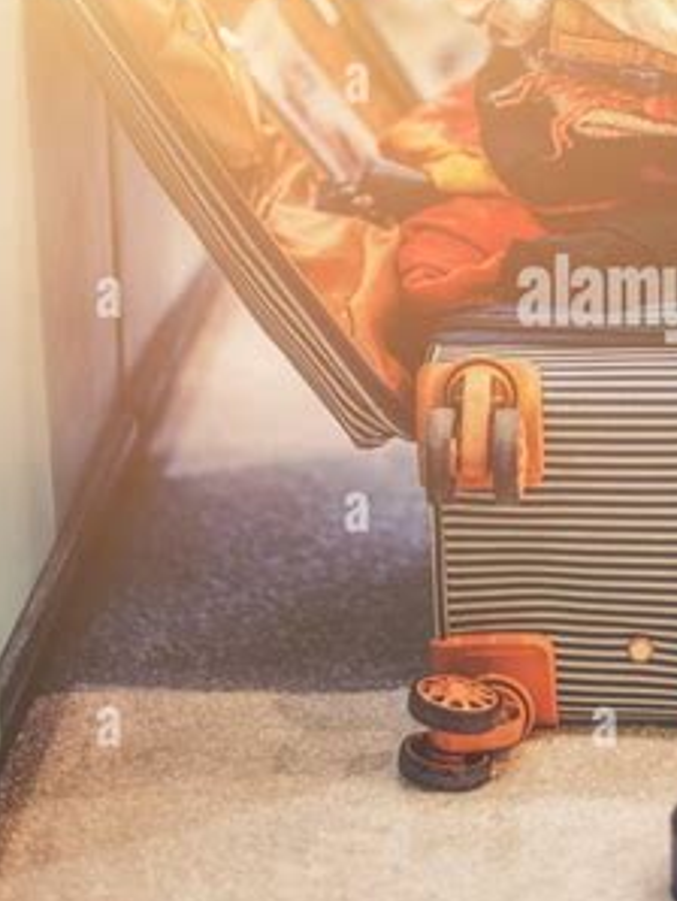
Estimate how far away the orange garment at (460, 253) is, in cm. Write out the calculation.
Opposite edges: (399, 237), (543, 237)
True size ≈ 12.2 cm
Apparent size = 543 − 399 = 144 px
Focal length ≈ 2300 px
Distance from the camera = focal length × true size / apparent size = 2300 × 12.2 / 144 = 194.9 cm
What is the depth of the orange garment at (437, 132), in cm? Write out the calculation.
Opposite edges: (453, 84), (486, 195)
True size ≈ 10.8 cm
Apparent size = √((486 − 453)² + (195 − 84)²) = 116 px
Distance from the camera = focal length × true size / apparent size = 2300 × 10.8 / 116 = 214.1 cm
